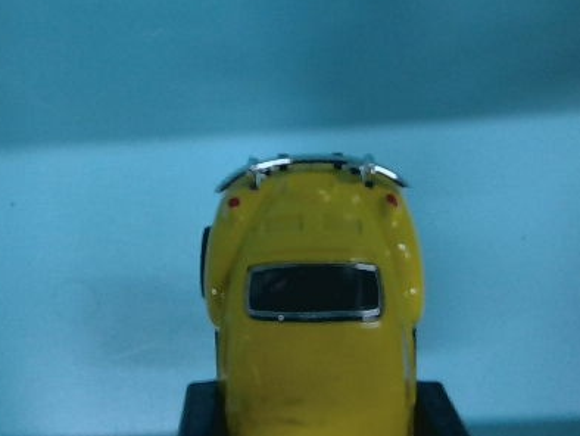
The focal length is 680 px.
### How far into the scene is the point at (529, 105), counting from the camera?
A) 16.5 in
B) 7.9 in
B

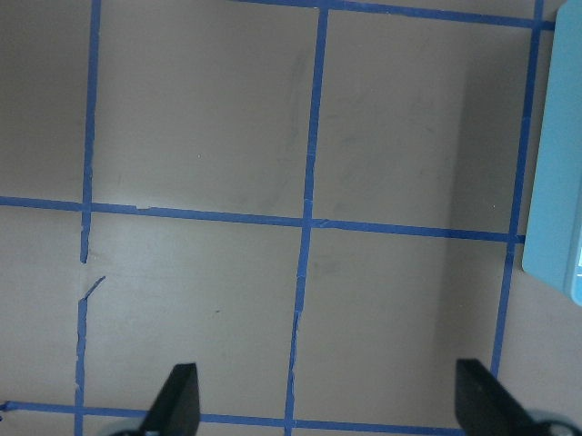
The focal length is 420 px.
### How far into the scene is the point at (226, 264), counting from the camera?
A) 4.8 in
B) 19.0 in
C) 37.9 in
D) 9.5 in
B

